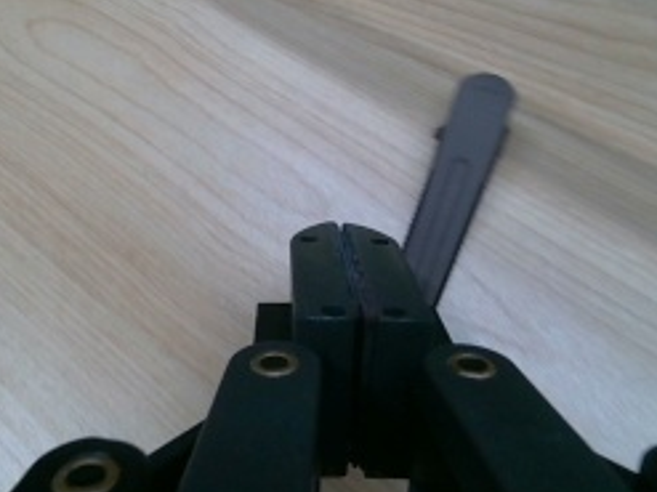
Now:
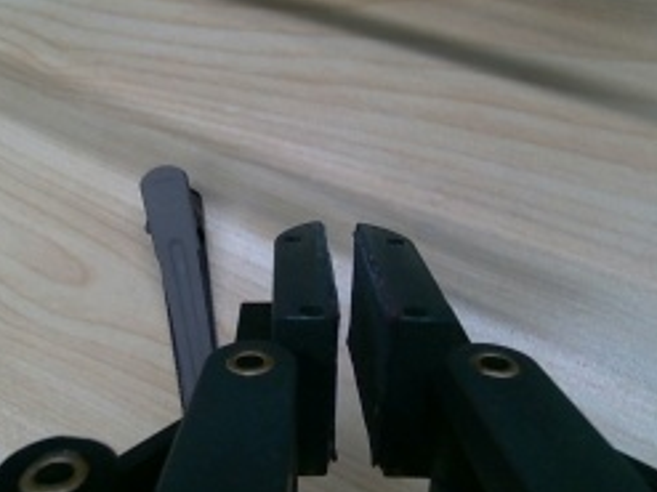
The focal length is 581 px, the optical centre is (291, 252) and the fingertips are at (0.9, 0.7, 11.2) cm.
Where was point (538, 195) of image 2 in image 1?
out of view
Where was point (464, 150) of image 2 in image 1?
out of view
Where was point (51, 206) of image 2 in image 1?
[282, 122]
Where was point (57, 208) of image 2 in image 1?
[288, 126]
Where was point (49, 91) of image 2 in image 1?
out of view
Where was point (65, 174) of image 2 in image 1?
[299, 89]
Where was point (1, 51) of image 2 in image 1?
out of view
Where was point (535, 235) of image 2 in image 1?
out of view
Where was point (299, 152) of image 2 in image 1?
[591, 114]
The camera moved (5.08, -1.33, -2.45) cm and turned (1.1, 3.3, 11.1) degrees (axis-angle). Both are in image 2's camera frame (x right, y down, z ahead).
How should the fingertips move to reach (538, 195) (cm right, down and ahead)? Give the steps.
In image 1: out of view, so can't triangulate
Estimated depth: about 14.3 cm
Right of the camera = (x - centre x) * depth / focal length = (538 - 291) * 14.3 / 581 = 6.1 cm
Down from the camera = (y - centre y) * depth / focal length = (195 - 252) * 14.3 / 581 = -1.4 cm
From the fingertips = (right, down, depth) - fingertips = (6.1, -1.4, 14.3) - (0.9, 0.7, 11.2) = (5.2, -2.1, 3.1) cm
Between the fingers? no
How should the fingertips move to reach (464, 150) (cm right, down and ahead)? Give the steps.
In image 1: out of view, so can't triangulate
Estimated depth: about 15.2 cm
Right of the camera = (x - centre x) * depth / focal length = (464 - 291) * 15.2 / 581 = 4.5 cm
Down from the camera = (y - centre y) * depth / focal length = (150 - 252) * 15.2 / 581 = -2.7 cm
From the fingertips = (right, down, depth) - fingertips = (4.5, -2.7, 15.2) - (0.9, 0.7, 11.2) = (3.6, -3.4, 4.0) cm
Between the fingers? no
